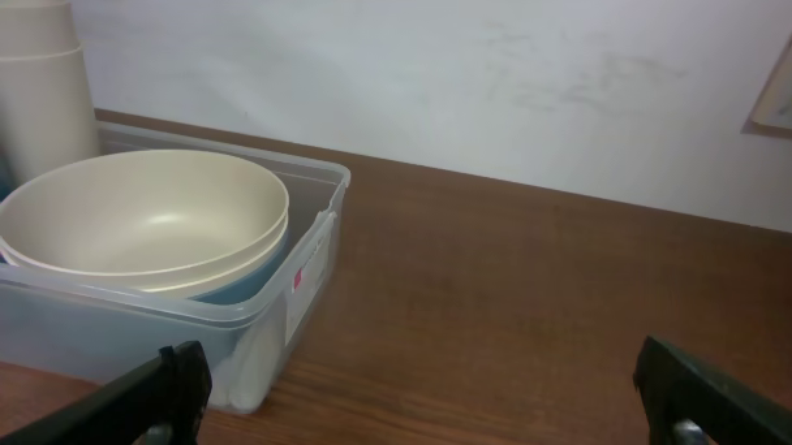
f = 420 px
[request] fingers -> the cream cup seen at <47, 87>: lateral, vertical, depth?
(A) right: 10 in, up: 1 in and forward: 9 in
(B) left: 10 in, up: 1 in and forward: 9 in
(C) left: 10 in, down: 1 in and forward: 9 in
(D) right: 10 in, down: 1 in and forward: 9 in
[reply] (B) left: 10 in, up: 1 in and forward: 9 in
[request] Which way must you shift to be aligned with the bowl seen at <143, 217>: left or right?
(A) left
(B) right
[reply] (A) left
[request] Checking alignment with the container seen at <306, 258>: does the arm go left or right?
(A) left
(B) right
[reply] (A) left
[request] How far in front of the tool tip does the container seen at <306, 258> sit along the tool axis, ignoring sideways offset?
(A) 6 in
(B) 13 in
[reply] (A) 6 in
